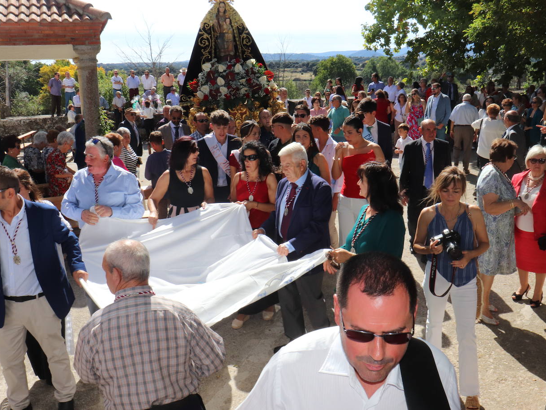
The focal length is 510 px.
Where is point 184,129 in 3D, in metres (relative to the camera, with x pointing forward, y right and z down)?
(10.28, -1.80, -1.53)

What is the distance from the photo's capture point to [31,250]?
159 inches

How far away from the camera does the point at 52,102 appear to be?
812 inches

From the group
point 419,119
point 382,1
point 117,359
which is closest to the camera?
point 117,359

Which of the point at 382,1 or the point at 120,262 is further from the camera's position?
the point at 382,1

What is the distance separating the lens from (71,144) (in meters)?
8.34

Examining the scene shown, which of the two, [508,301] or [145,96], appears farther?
[145,96]

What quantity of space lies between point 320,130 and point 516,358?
3.71 meters

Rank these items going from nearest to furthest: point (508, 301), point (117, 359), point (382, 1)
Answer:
point (117, 359) < point (508, 301) < point (382, 1)

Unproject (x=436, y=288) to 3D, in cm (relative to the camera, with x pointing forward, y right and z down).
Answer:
(428, 138, 71)

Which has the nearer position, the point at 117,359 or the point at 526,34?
the point at 117,359

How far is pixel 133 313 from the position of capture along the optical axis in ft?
9.35

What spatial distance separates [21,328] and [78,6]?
9193 millimetres

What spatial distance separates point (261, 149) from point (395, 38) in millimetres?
21065

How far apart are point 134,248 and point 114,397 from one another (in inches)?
33.4

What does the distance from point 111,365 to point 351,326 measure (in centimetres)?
161

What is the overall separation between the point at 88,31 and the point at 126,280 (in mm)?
9352

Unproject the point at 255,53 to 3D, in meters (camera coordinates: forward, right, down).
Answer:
(10.53, -0.37, -3.13)

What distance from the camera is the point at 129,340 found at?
2.83 meters

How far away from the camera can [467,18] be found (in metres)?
19.5

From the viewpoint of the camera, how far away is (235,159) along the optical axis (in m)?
6.68

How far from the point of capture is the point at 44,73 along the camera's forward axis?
154 ft

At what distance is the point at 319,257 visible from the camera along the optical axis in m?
4.40
